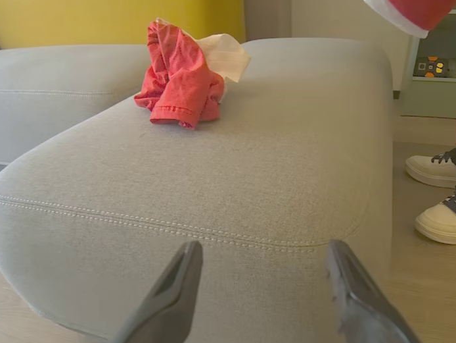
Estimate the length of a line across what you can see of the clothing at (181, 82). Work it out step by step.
Real size ≈ 12.4 cm
Edges: (173, 122), (191, 37)
Apparent size = √((191 - 173)² + (122 - 37)²) = 87 px
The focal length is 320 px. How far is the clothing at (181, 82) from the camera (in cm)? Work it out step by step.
Depth = focal length · real size / apparent size = 320 · 12.4 / 87 = 45.6 cm
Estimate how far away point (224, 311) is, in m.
0.357
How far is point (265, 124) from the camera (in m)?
0.467
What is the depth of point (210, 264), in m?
0.337
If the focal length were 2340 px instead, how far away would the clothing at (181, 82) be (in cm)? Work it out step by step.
Depth = focal length · real size / apparent size = 2340 · 12.4 / 87 = 333.5 cm
